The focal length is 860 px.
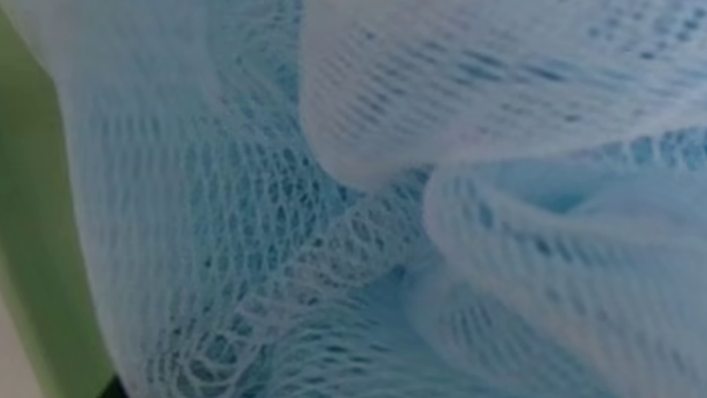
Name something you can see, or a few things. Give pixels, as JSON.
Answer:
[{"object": "pouf", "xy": [626, 218]}]

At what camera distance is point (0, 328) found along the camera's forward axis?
158 mm

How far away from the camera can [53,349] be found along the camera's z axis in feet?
0.52

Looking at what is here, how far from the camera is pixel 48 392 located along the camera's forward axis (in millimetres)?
160

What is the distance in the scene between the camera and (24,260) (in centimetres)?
15.5

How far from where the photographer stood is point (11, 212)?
0.501 feet

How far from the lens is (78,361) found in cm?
15.8
